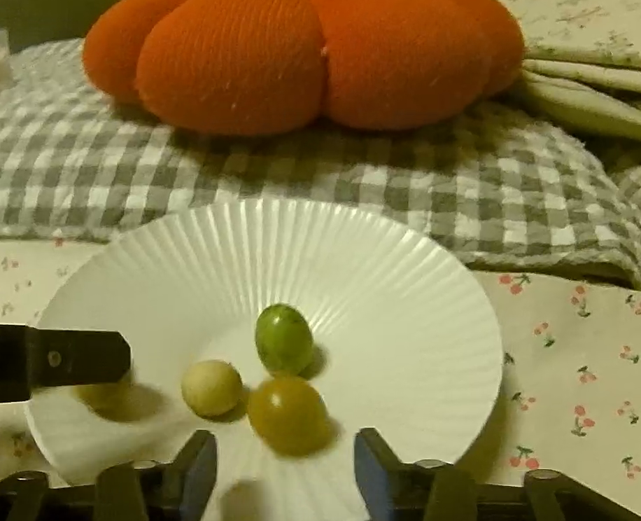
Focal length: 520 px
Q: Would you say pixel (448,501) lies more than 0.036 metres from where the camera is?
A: yes
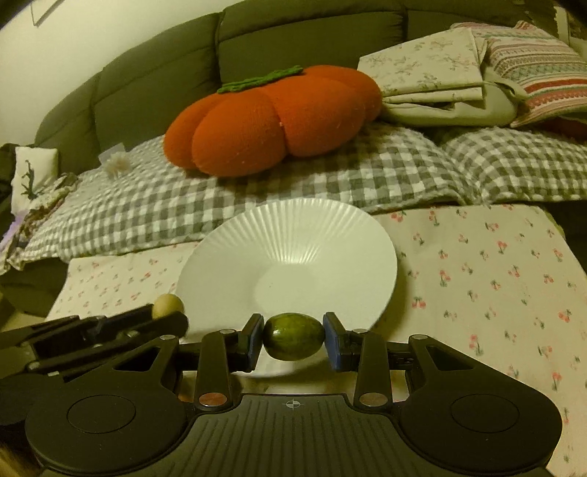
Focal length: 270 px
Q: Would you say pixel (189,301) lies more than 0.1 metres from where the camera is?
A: yes
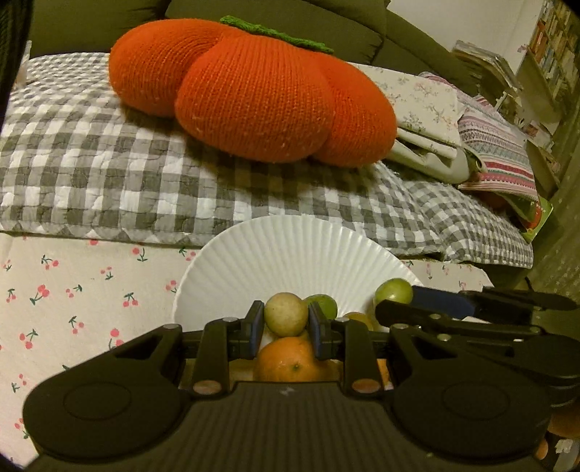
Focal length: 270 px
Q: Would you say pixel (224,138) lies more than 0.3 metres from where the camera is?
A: no
